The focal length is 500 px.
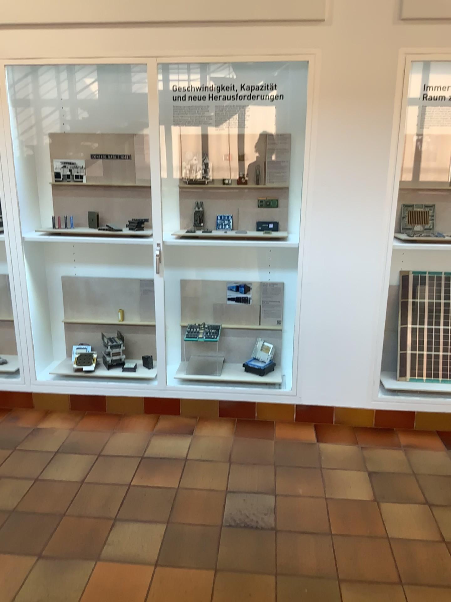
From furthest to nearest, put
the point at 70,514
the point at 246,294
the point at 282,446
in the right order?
the point at 246,294 > the point at 282,446 > the point at 70,514

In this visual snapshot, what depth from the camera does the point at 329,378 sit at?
3.12m

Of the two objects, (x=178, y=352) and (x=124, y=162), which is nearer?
(x=124, y=162)

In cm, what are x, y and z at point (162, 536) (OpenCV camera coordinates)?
(-28, 107, 221)

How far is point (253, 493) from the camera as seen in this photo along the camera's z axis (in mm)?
2504

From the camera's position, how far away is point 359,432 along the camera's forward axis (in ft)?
10.1

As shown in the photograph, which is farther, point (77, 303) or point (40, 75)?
point (77, 303)

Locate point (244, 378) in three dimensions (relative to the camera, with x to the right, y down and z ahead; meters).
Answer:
(0.13, 0.56, 3.35)

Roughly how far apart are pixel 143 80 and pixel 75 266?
51.4 inches

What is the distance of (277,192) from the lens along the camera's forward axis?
3.18 metres

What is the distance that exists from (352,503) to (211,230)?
1751 millimetres

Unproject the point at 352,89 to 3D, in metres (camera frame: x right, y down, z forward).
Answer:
(0.68, -1.09, 2.67)

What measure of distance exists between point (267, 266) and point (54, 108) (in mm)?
1718

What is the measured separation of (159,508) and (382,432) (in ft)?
4.79

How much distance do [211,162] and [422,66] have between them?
1400 millimetres

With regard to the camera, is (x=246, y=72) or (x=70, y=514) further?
(x=246, y=72)

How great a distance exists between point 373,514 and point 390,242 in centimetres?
146

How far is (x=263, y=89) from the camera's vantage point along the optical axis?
2887 mm

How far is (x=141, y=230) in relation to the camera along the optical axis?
126 inches

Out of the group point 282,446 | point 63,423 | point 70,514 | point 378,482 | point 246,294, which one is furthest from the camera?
point 246,294

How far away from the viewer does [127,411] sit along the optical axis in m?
3.27

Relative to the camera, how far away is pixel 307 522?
7.56 ft

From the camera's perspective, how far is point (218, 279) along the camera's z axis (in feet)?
11.1
